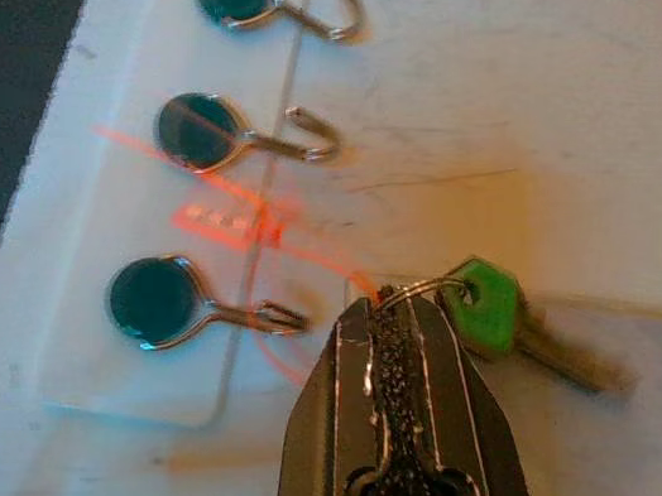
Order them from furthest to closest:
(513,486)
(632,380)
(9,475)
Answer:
(632,380) > (9,475) > (513,486)

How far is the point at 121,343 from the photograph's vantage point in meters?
0.109

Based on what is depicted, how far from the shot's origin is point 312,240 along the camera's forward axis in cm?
12.6

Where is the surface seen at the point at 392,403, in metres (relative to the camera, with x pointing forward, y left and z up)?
(0.075, -0.009, -0.023)

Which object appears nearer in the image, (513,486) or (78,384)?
(513,486)

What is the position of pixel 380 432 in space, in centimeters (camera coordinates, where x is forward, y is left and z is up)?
(7.2, -0.7, -2.6)

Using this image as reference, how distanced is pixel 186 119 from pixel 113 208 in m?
0.028

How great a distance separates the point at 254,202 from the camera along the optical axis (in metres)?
0.125

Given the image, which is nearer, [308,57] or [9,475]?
[9,475]

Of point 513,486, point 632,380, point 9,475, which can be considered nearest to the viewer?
point 513,486

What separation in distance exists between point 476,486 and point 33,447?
8.7cm

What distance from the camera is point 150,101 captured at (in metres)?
0.126

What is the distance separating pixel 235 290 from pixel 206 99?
4.9 centimetres

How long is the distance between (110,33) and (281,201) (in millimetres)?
61

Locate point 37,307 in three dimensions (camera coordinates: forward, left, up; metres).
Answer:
(0.109, 0.063, -0.013)

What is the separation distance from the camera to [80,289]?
0.364ft

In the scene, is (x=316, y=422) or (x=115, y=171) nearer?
(x=316, y=422)

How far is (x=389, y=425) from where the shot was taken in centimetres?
7.3

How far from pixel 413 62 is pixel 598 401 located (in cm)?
10.2

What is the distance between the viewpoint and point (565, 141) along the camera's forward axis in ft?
0.503

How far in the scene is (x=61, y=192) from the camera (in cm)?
11.7

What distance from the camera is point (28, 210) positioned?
0.114 metres
